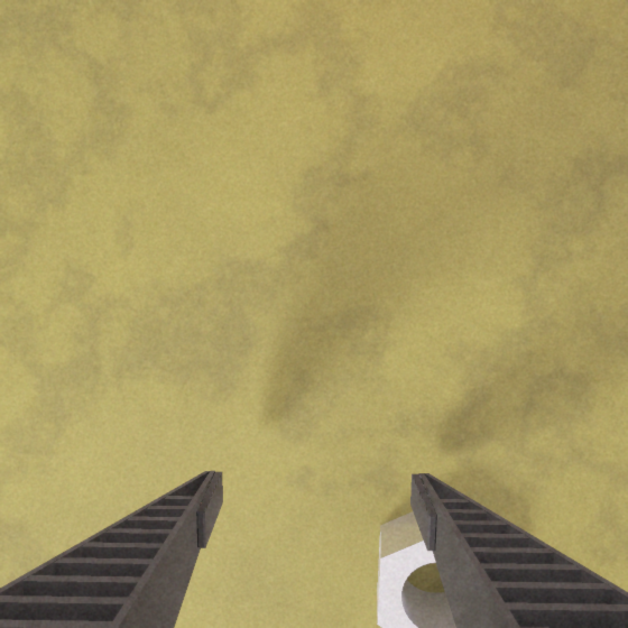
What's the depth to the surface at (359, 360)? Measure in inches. around 6 in
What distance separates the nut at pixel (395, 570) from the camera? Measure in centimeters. around 14 cm
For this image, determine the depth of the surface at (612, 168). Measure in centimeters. around 15 cm
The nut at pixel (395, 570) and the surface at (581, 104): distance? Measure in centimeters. around 16 cm
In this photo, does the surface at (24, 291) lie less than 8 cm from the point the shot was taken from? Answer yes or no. no
